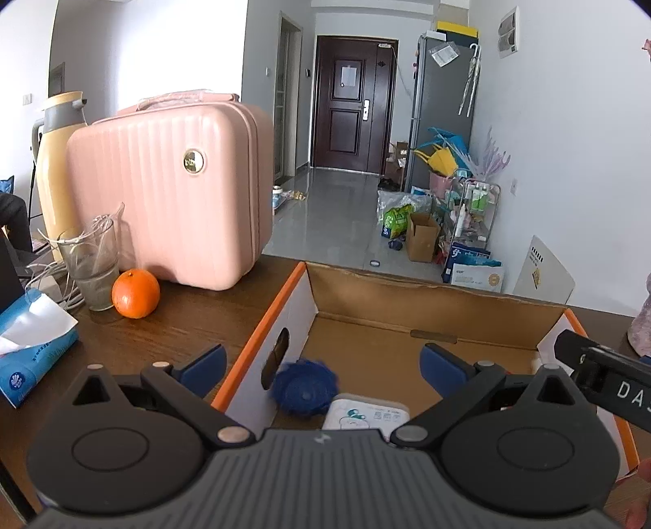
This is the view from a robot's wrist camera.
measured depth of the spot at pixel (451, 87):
2.2 m
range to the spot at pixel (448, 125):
2.4 m
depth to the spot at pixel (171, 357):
0.3 m
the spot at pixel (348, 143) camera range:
4.3 m
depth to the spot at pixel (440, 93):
2.2 m
